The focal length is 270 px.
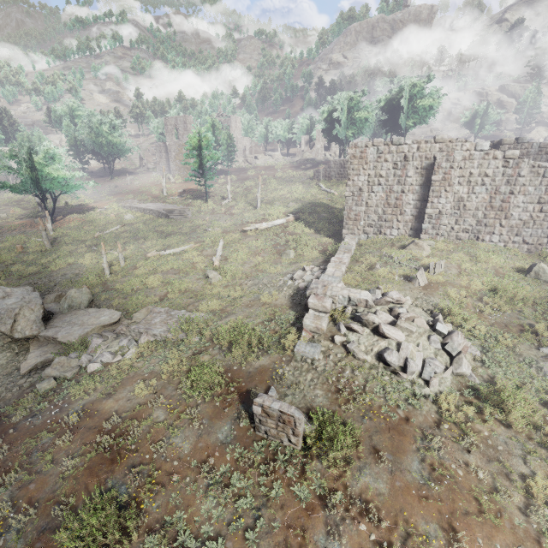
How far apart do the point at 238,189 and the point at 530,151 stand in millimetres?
33002

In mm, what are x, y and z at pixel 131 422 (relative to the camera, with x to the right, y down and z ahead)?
(-4047, 4217, 7777)

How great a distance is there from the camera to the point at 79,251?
25.4m

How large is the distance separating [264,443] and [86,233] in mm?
30898

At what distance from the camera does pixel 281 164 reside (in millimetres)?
54000

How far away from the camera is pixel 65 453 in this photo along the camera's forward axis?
7156 millimetres

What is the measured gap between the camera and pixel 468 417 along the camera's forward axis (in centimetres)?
788

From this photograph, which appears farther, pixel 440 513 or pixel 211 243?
pixel 211 243

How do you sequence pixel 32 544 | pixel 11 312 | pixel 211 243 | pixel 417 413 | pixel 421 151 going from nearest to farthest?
pixel 32 544 < pixel 417 413 < pixel 11 312 < pixel 421 151 < pixel 211 243

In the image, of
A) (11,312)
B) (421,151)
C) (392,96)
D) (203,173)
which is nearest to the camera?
(11,312)

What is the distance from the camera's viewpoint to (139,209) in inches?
1495

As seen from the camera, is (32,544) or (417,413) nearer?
(32,544)

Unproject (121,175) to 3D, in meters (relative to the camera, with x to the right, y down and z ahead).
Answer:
(-37.34, -23.95, 66.94)

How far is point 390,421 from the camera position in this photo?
7668mm

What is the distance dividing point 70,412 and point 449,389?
1181 centimetres

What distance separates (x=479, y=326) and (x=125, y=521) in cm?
1265

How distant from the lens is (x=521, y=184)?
15.4m

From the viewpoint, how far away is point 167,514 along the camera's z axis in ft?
20.1

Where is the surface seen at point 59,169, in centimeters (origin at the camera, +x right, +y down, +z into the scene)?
(-2654, -1287, 3391)

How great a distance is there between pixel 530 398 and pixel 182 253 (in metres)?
19.9

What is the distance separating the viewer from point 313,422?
7.32m

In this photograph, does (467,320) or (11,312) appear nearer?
(467,320)

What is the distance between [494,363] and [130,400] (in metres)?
12.2
